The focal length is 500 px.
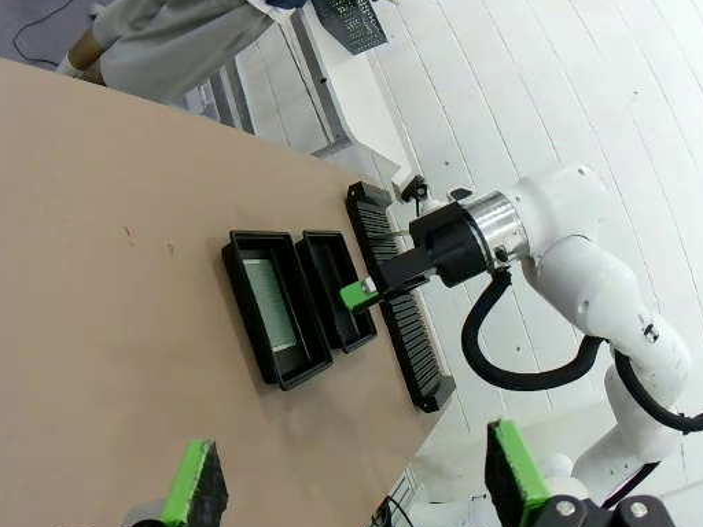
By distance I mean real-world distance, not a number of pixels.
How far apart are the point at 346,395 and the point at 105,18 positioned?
1.310 m

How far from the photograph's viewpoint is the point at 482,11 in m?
2.066

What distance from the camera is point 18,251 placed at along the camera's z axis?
322 mm

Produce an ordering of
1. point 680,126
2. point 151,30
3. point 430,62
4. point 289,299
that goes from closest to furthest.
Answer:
1. point 289,299
2. point 151,30
3. point 680,126
4. point 430,62

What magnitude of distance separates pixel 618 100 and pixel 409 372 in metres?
1.659

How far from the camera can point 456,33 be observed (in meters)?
2.118

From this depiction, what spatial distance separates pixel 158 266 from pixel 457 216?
0.327 meters

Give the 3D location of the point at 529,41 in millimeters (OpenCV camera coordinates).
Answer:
(790, -1009, 1991)

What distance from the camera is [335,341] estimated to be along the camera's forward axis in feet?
2.315

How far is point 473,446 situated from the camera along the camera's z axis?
6.872 feet

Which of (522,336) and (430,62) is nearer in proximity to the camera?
(522,336)

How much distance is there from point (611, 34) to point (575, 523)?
2.336 m

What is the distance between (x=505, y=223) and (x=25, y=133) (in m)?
0.496

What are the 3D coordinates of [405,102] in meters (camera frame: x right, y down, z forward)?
(0.247, -0.750, 2.215)

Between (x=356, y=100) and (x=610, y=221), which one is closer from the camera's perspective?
(x=356, y=100)

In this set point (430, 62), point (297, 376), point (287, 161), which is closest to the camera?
point (297, 376)

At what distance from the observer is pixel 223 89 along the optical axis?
2553mm

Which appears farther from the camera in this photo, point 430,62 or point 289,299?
point 430,62

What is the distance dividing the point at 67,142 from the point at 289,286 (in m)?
0.352

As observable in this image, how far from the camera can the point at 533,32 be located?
1981 mm

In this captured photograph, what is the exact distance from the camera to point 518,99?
2.027 meters

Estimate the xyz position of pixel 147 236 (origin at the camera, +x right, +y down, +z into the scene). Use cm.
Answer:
(-20.1, -2.8, 46.3)

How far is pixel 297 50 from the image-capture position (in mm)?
2461
